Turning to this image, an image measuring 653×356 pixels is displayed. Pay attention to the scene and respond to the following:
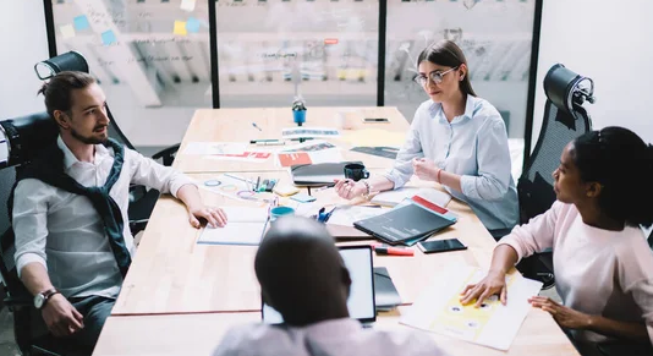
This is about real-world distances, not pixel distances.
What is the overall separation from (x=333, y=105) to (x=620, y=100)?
1.93 metres

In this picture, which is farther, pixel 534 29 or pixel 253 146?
pixel 534 29

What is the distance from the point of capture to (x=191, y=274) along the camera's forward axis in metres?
1.77

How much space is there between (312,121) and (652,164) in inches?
88.7

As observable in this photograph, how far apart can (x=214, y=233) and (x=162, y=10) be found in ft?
8.88

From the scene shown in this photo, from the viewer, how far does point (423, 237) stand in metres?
1.98

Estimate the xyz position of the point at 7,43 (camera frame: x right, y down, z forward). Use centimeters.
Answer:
(-160, -67, 334)

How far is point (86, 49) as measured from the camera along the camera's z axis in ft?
14.1

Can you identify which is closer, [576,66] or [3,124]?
[3,124]

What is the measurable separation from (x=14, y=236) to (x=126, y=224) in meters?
0.37

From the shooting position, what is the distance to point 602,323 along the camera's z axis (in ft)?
5.06

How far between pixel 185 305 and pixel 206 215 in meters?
0.56

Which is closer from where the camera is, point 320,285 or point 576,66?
point 320,285

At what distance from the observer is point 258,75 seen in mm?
4524

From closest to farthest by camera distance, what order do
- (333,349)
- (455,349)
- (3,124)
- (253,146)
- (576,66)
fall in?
(333,349)
(455,349)
(3,124)
(253,146)
(576,66)

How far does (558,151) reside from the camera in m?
2.54

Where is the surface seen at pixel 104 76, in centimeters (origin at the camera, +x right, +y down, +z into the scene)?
(-147, -67, 438)

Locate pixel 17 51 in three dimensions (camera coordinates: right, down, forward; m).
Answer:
(-1.62, -0.66, 3.50)

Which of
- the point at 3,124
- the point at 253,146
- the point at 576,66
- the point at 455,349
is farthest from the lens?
the point at 576,66

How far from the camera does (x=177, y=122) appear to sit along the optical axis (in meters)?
4.53

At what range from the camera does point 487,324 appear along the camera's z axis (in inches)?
58.4

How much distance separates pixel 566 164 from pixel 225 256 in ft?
3.13

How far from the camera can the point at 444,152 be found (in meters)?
2.53
